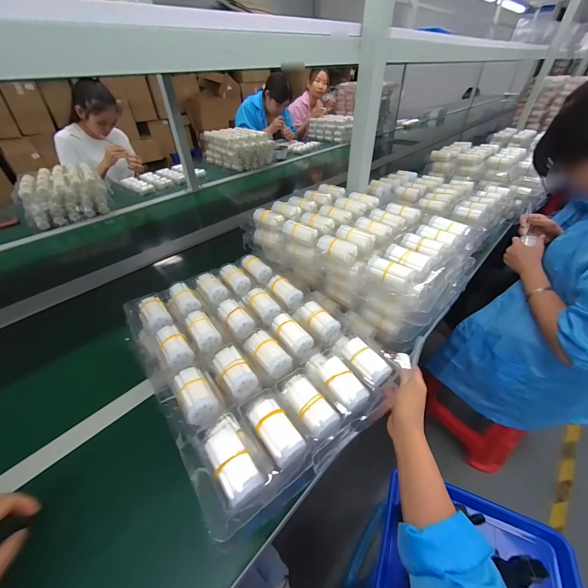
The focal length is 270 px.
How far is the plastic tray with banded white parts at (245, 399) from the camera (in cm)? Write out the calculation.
Edge pixels: (179, 282), (272, 516)
Actual size ≈ 37.7 cm
Apparent size = √((272 − 179)² + (516 − 282)²) = 252 px
Depth = focal length × actual size / apparent size = 270 × 37.7 / 252 = 40.4 cm
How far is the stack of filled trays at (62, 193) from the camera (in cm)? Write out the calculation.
Edge pixels: (22, 207), (106, 183)
Actual size ≈ 33.2 cm
Apparent size = √((106 − 22)² + (207 − 183)²) = 87 px
Depth = focal length × actual size / apparent size = 270 × 33.2 / 87 = 103.0 cm
